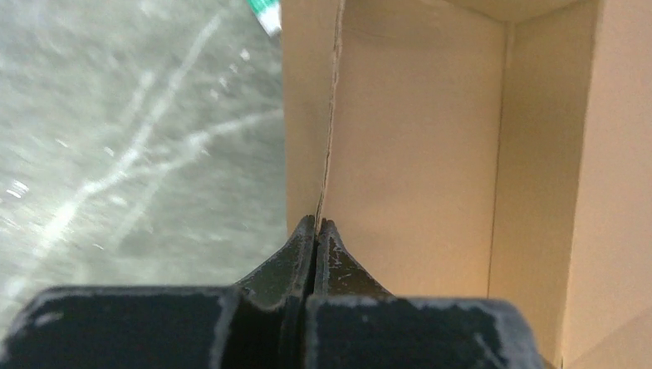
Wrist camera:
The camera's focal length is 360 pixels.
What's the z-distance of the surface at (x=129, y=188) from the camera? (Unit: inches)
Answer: The depth is 8.4 in.
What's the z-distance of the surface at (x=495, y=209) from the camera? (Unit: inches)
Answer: The depth is 10.1 in.
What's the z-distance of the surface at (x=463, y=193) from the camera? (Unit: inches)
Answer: The depth is 9.6 in.
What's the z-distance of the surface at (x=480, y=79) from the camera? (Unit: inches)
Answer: The depth is 9.2 in.
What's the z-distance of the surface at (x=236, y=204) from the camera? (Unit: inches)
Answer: The depth is 9.2 in.
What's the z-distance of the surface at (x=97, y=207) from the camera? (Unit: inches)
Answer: The depth is 8.3 in.
